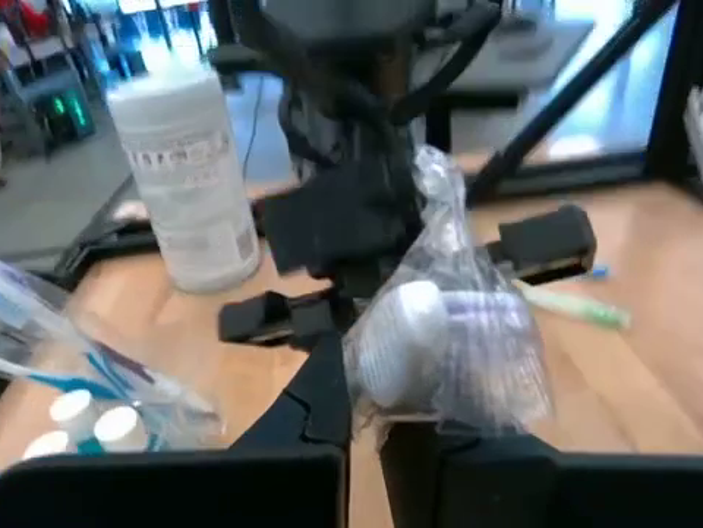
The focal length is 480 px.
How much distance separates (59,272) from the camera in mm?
528

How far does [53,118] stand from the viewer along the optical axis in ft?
12.801

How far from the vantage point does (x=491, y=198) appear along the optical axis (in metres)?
0.592

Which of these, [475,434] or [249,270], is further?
[249,270]

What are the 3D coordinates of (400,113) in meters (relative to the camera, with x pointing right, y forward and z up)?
(0.022, 0.219, 0.068)

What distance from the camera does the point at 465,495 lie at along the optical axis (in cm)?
5.2

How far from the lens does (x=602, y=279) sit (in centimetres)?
45.3

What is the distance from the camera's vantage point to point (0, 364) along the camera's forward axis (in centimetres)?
23.4

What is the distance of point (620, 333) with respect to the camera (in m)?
0.393

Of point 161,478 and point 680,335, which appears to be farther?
point 680,335

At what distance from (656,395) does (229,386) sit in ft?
1.035

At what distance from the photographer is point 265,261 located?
545mm

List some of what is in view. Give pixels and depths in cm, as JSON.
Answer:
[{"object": "wrapped toothbrush", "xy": [388, 395], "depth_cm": 7.3}]

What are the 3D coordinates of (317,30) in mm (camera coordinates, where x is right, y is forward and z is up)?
(-13, 174, 86)

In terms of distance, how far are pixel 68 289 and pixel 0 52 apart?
4209mm

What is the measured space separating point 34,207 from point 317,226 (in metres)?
3.590

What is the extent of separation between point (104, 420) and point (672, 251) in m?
0.509

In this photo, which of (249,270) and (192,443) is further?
(249,270)
